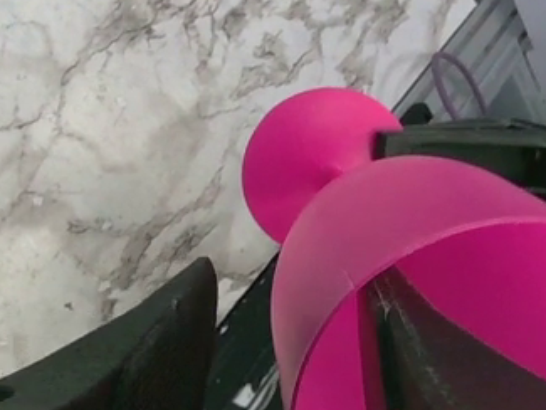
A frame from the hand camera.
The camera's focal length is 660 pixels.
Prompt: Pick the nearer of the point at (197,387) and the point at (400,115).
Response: The point at (197,387).

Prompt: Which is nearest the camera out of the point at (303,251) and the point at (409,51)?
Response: The point at (303,251).

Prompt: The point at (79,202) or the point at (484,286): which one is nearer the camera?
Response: The point at (484,286).

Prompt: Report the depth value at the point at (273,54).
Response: 0.511 meters.

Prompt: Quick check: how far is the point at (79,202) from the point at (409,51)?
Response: 0.356 meters.

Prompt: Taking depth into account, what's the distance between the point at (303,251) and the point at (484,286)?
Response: 0.054 meters.

